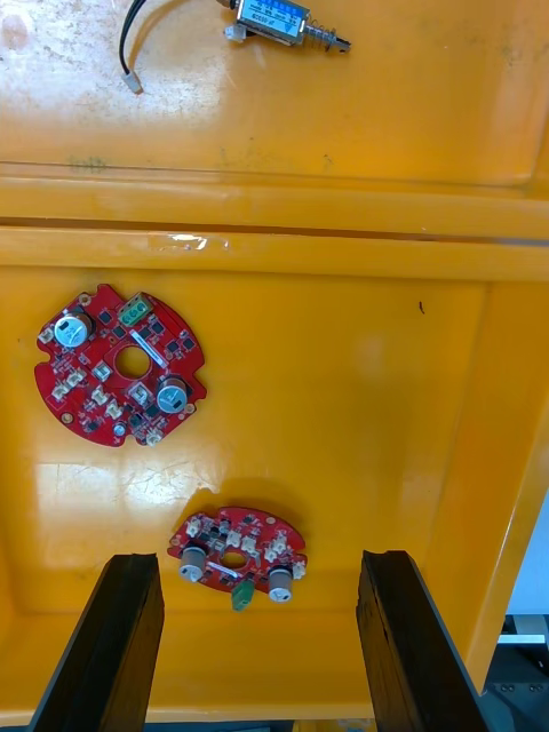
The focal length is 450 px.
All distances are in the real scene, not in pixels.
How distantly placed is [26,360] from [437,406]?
0.810 feet

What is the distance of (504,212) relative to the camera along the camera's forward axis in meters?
0.175

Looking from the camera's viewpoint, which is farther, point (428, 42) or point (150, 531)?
point (150, 531)

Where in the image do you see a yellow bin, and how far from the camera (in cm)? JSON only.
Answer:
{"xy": [344, 378], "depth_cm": 26.9}

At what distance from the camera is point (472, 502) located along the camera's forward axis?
26.7 centimetres

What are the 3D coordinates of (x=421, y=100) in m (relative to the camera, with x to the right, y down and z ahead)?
(0.077, -0.124, 0.217)

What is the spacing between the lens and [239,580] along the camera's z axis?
319 mm

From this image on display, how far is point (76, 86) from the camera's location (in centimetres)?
21.0

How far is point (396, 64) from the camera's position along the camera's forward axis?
8.32 inches

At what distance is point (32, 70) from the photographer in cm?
20.7

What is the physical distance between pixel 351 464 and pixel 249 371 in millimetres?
94

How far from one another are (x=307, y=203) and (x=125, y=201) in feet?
0.227

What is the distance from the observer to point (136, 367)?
25.8cm

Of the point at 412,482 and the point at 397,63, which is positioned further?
the point at 412,482

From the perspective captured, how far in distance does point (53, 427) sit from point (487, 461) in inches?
10.12

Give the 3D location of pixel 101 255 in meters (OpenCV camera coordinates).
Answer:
(-0.064, -0.039, 0.176)

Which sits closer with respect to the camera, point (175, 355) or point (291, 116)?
point (291, 116)

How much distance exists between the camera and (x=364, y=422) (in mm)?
280
